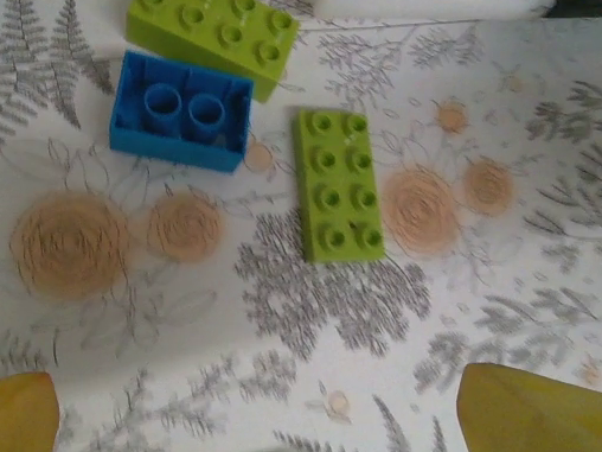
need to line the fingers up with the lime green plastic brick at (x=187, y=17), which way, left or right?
left

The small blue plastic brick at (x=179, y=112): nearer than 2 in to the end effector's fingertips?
no

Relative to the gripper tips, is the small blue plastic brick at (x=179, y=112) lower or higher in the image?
higher

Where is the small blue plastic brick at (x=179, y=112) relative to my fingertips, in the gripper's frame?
left by 1.1 in, up by 1.4 in and forward by 3.8 in

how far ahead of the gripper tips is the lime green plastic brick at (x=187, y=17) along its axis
4.8 in

